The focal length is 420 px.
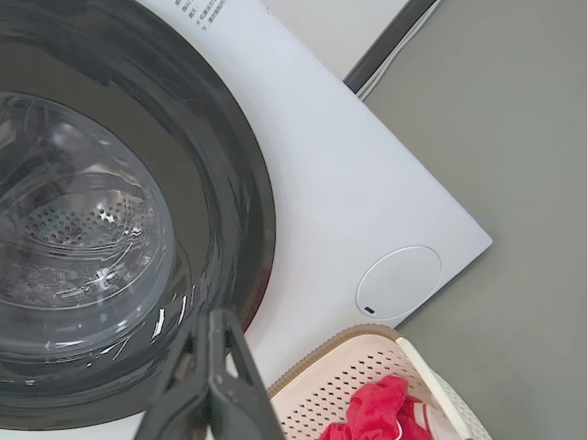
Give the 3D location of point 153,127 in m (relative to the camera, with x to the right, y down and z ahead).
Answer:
(-0.131, -0.087, 0.393)

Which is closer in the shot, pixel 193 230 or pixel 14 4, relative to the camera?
pixel 14 4

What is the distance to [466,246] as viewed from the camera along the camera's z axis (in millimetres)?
638

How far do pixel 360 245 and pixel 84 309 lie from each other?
36.0 centimetres

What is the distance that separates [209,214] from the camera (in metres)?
0.447

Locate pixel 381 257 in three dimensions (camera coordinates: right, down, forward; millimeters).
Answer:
(114, 51, 591)

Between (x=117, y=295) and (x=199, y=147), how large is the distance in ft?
0.690

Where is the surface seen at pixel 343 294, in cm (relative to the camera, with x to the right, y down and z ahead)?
(6.7, 10.3, 59.3)

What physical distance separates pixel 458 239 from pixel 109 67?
1.604 ft

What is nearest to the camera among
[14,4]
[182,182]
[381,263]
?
[14,4]

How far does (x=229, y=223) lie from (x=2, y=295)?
11.33 inches

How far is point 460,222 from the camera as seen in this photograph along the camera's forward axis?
0.616 m

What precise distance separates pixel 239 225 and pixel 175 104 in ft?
0.459

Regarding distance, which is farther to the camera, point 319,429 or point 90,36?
point 319,429

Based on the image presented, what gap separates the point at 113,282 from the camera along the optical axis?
475 mm

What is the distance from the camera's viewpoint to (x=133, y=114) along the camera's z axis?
382 millimetres

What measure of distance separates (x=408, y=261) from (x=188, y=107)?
0.368 metres

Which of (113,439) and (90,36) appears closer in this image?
(90,36)

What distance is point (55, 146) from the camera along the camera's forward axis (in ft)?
1.312

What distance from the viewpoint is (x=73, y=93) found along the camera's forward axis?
35.7cm

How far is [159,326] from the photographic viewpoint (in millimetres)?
480

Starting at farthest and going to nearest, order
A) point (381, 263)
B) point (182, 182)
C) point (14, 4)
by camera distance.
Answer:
point (381, 263) → point (182, 182) → point (14, 4)

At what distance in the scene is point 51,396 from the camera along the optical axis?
0.462m
